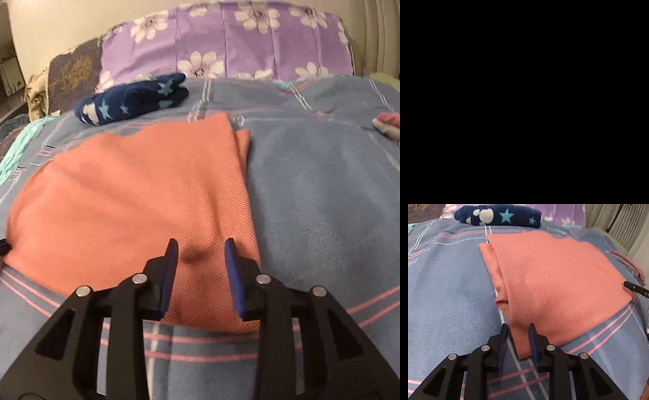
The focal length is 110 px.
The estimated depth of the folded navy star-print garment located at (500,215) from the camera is 11.7 inches.
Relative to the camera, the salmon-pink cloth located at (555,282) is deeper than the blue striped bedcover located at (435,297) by 2.0 inches.
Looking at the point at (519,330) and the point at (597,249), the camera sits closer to the point at (519,330).
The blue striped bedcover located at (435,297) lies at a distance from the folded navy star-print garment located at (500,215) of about 14.1 inches.
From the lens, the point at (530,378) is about 3.5 inches away.
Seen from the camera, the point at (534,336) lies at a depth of 3.8 inches.
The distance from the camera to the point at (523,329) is 4.5 inches.
